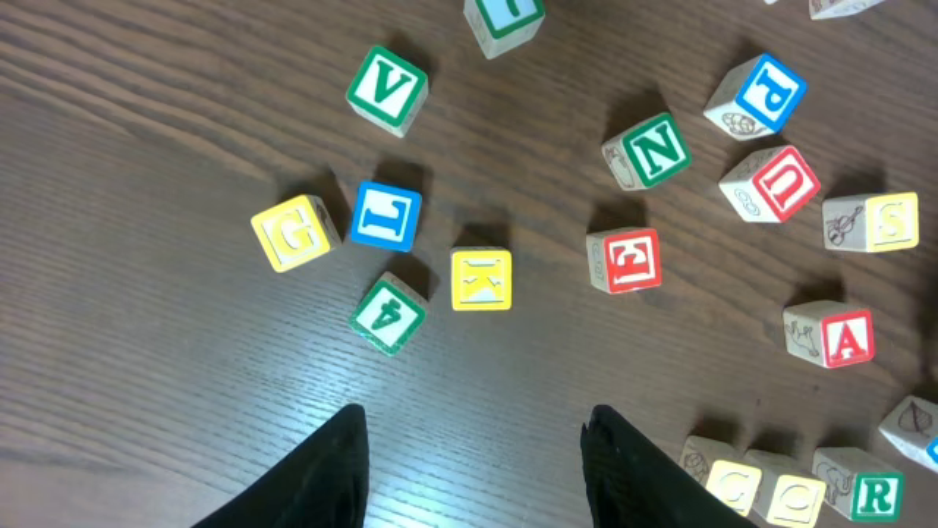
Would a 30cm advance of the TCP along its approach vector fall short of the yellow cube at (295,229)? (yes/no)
No.

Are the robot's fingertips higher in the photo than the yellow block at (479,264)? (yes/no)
No.

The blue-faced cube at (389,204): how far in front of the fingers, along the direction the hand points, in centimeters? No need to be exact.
15

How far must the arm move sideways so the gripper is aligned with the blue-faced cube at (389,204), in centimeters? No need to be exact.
left 4

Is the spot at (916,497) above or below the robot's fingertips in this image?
Below.

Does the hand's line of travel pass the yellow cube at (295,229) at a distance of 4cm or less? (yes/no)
No.

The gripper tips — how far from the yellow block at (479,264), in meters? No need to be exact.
0.15

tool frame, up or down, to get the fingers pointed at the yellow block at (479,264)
down

